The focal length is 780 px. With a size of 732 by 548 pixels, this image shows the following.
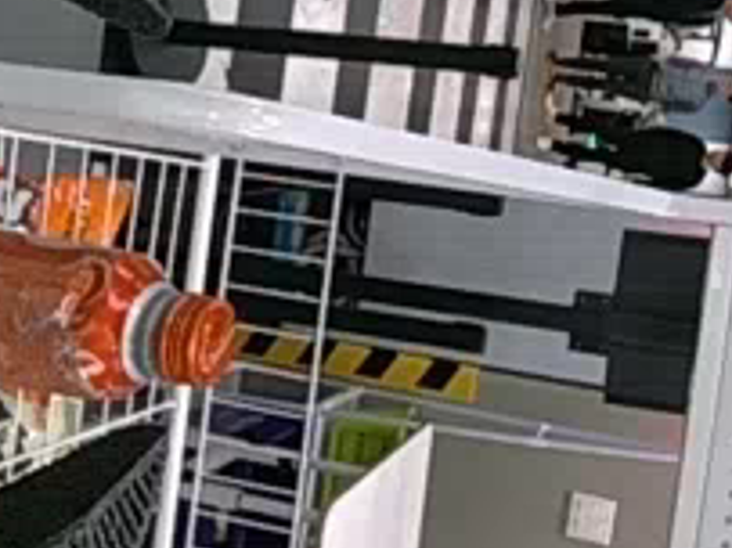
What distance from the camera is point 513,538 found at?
2203mm

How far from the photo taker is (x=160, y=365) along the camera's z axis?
331 mm

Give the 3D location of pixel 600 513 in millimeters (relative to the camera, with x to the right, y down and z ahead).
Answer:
(642, 654, 2095)

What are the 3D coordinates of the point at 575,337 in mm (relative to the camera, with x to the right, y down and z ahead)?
(378, 114, 1375)

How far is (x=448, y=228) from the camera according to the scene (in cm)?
227.4

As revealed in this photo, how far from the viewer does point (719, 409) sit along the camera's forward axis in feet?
1.48

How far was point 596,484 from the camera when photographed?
2097 millimetres

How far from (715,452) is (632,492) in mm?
1746

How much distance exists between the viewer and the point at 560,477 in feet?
7.02

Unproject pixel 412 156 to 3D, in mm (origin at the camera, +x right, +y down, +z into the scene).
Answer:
(21, -49, 328)

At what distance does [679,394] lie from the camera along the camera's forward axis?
1.41 m

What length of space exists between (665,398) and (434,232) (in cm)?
99.8

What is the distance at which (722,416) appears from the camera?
45.1cm

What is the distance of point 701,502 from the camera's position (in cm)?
45.9
